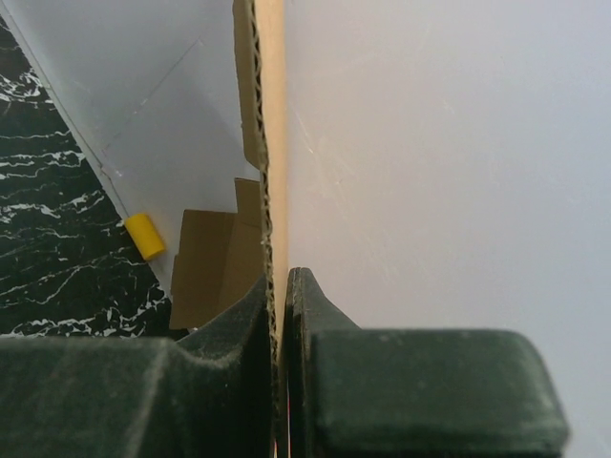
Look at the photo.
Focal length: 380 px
### i need the depth for the point at 361,188
No need to be exact.
Approximately 355 mm.

### Estimate the camera's range to the point at 61,98. No need to be exact.
Looks like 507 mm.

### Tell me the distance from the viewpoint to the point at 470,82. No need to be exact.
It's roughly 287 mm from the lens.

